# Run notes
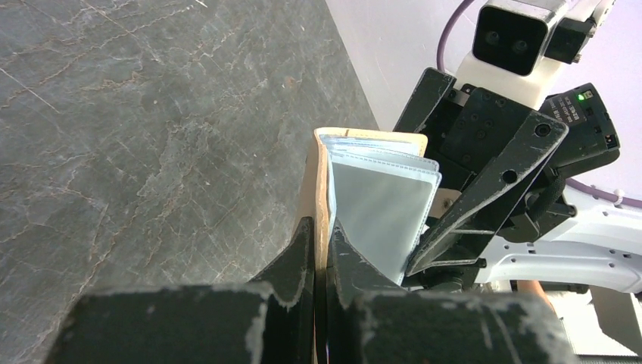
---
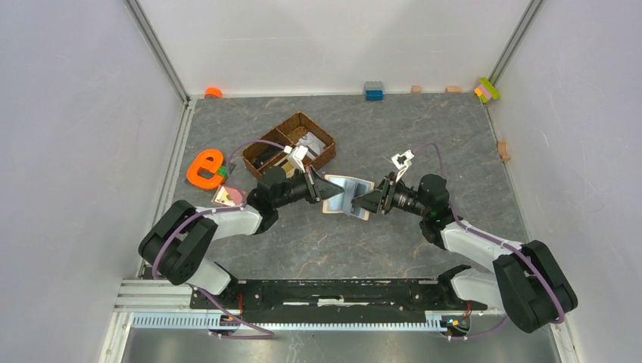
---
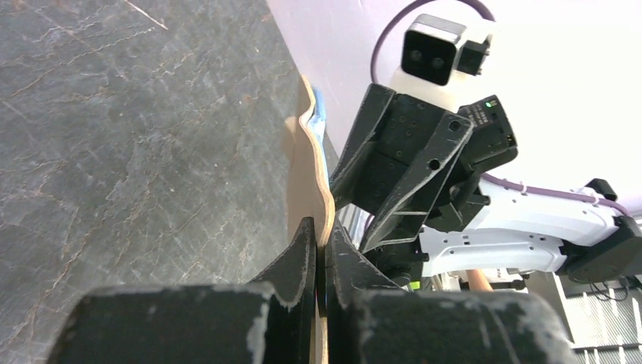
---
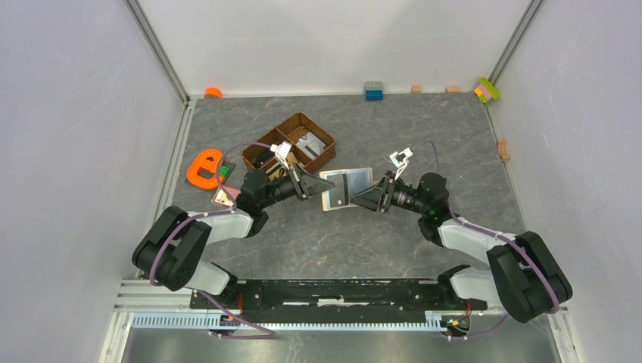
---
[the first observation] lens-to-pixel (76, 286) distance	0.184 metres
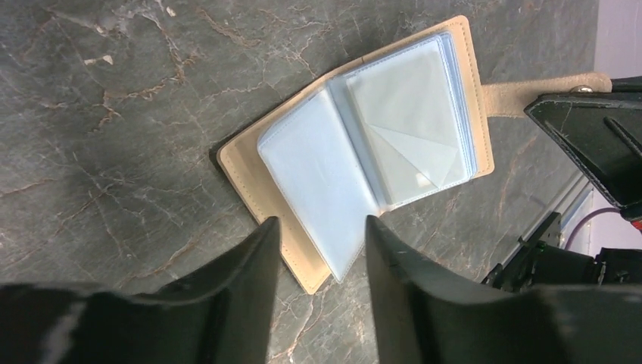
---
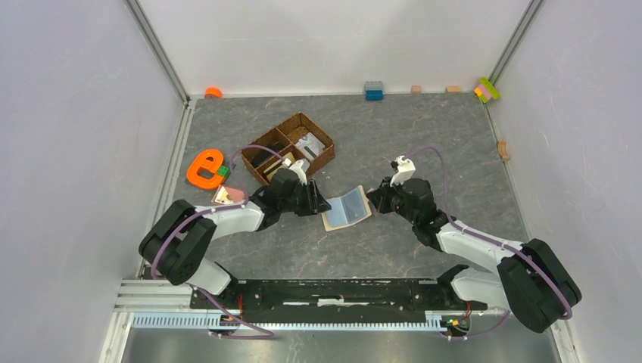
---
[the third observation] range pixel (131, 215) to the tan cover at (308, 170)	0.187 metres
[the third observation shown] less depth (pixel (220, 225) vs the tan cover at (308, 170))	the tan cover at (308, 170)
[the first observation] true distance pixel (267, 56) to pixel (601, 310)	1.190 metres
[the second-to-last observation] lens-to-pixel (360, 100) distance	0.184 metres
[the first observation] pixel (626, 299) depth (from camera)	0.869 metres
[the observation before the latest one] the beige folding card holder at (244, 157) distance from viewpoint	0.160 metres
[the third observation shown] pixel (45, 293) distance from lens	0.191 metres
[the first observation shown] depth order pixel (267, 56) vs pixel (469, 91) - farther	pixel (267, 56)
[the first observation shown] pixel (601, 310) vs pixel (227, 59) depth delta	0.634 metres
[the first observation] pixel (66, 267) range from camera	0.181 metres
